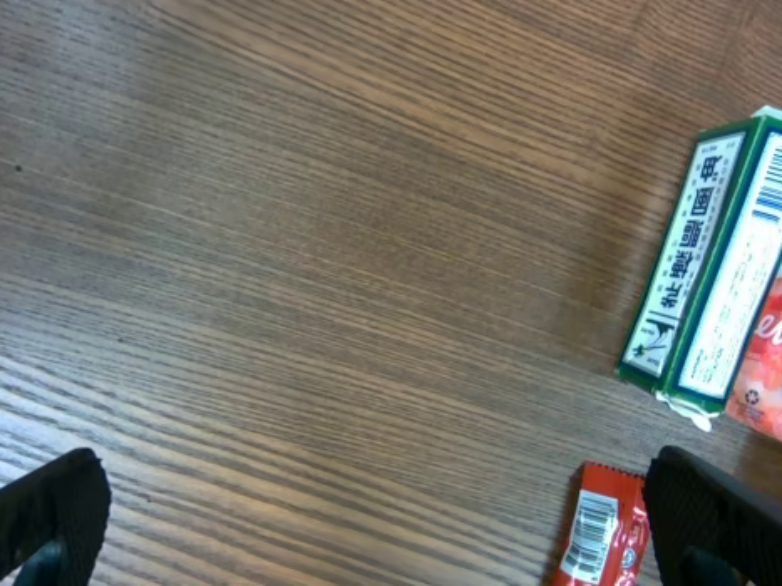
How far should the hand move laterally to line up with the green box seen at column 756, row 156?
Right by 117 mm
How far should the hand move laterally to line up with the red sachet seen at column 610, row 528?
Right by 88 mm
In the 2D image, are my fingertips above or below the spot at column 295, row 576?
Above
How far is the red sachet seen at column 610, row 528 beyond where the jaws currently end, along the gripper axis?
73 mm
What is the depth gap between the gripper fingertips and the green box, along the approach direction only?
97 mm
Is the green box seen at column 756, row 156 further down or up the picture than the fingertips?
Up
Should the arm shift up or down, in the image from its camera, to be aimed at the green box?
Up
